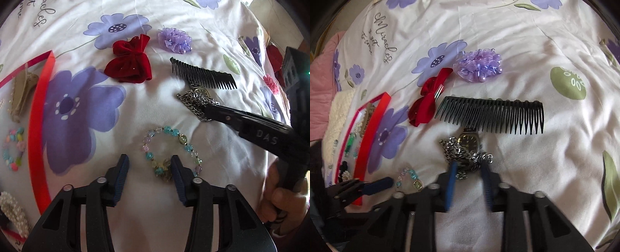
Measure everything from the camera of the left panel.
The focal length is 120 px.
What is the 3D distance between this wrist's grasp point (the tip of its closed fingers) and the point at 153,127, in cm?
3.5

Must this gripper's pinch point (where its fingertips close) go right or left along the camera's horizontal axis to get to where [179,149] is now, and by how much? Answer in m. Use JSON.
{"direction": "right", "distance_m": 0.033}

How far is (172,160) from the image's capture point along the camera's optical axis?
107 mm

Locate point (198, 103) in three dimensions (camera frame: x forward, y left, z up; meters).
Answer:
(0.155, -0.068, 0.034)

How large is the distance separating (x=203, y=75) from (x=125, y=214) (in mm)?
228

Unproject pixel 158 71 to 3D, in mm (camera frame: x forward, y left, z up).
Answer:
(169, -13, 86)

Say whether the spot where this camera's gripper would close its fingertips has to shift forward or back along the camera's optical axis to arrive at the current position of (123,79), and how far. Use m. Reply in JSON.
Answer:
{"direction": "forward", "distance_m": 0.022}

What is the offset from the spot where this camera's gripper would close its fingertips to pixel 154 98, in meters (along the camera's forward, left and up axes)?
(0.016, -0.006, 0.071)

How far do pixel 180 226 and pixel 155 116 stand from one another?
0.400 feet

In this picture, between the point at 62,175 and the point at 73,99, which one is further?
the point at 73,99

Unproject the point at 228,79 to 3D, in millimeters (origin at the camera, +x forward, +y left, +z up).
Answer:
(178, -149, 90)

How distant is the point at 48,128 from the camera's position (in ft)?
0.35

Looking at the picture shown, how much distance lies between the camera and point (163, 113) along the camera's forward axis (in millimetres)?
141

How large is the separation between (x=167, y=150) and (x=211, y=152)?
5.2cm

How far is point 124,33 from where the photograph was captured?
202mm

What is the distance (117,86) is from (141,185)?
0.399ft

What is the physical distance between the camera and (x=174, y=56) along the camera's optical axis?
0.630 ft

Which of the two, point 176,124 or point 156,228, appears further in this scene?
point 176,124

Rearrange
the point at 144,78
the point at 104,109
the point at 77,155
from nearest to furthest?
the point at 77,155, the point at 104,109, the point at 144,78

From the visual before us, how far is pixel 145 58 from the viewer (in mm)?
159

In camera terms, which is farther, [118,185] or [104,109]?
[104,109]

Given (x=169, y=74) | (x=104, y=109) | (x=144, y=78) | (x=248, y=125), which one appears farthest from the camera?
(x=169, y=74)

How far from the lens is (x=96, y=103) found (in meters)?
0.13

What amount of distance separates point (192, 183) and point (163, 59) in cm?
19.2

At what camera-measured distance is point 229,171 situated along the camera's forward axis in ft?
0.36

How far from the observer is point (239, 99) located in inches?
7.06

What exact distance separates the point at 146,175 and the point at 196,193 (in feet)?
0.18
